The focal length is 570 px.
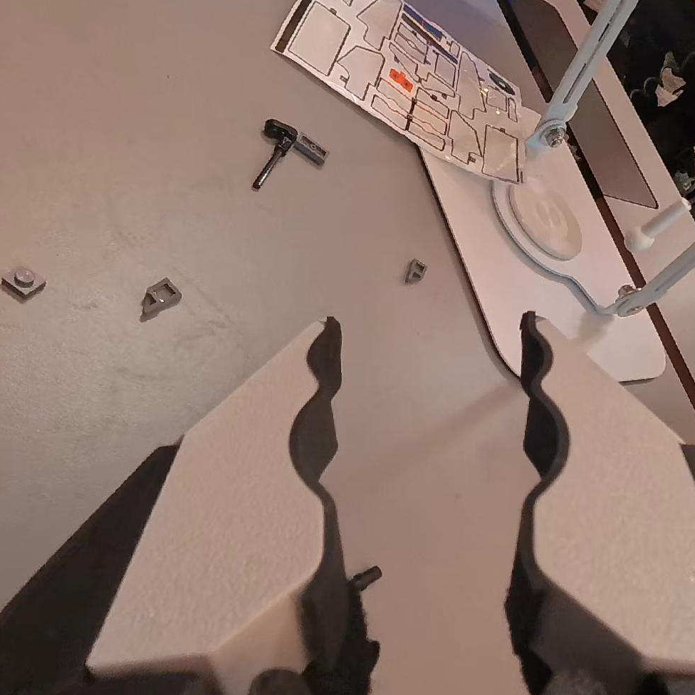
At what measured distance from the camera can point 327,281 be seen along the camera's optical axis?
0.844 feet

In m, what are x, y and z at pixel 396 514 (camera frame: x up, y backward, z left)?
(-0.065, -0.217, -0.021)

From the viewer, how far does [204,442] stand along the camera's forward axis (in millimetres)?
96

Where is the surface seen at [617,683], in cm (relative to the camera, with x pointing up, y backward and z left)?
(-3.8, -5.9, -3.1)

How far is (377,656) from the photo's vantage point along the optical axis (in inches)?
7.37

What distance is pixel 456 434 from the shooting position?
0.824 ft

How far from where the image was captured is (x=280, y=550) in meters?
0.075

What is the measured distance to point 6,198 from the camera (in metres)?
0.208

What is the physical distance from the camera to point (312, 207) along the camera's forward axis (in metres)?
0.275

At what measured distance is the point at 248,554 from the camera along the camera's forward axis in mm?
75

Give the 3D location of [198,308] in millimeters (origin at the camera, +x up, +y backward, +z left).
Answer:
(13, -221, 52)

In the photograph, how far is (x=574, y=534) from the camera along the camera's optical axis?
0.235 ft
